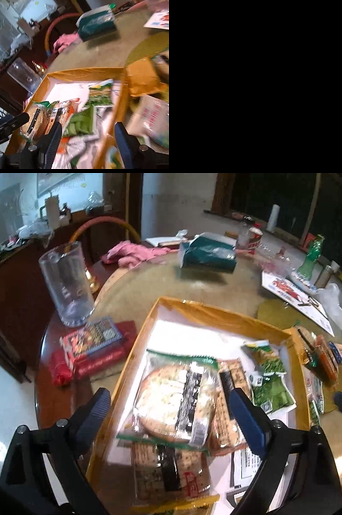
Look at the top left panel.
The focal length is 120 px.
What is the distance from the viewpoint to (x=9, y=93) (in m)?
1.044

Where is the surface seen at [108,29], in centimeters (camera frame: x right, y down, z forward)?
(7.9, -18.8, 38.0)

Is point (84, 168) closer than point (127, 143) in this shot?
No

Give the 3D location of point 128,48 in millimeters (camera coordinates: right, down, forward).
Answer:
(131, -111, 339)

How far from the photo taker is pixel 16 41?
1.053 m

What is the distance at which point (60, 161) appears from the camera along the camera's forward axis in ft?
0.571

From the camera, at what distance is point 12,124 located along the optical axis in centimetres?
15.2

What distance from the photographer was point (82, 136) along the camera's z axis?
0.173 m

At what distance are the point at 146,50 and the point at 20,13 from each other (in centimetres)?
140.3

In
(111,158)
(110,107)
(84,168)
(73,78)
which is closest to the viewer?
(111,158)

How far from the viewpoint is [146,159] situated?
0.057 meters

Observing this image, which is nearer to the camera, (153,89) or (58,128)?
(58,128)

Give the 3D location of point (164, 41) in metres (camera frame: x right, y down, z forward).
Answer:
(0.204, -0.115, 0.251)

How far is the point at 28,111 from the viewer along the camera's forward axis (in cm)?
25.8

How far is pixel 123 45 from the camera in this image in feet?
1.186

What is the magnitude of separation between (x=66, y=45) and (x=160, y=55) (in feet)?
1.449

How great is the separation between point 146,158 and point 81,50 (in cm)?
45.6

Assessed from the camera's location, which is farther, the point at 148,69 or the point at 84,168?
the point at 148,69

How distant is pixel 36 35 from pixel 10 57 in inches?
13.70

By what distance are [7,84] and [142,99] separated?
1.207 metres

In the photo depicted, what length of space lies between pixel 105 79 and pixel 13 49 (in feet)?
3.845

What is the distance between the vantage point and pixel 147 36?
323mm

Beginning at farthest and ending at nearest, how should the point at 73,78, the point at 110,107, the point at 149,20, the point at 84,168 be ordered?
the point at 149,20, the point at 73,78, the point at 110,107, the point at 84,168
